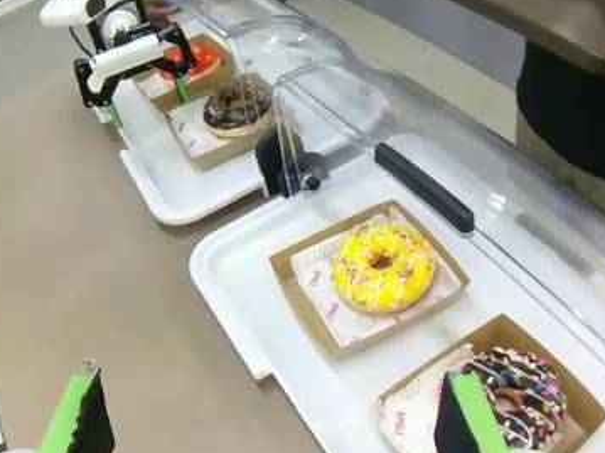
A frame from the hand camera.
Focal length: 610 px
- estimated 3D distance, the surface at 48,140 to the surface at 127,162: 21.3 centimeters
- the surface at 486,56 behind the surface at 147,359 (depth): 178.7 centimeters
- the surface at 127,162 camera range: 74.3 centimeters
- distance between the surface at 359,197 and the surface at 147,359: 27.7 centimeters
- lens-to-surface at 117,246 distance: 68.3 centimeters
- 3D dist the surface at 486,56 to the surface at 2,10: 308.3 centimeters
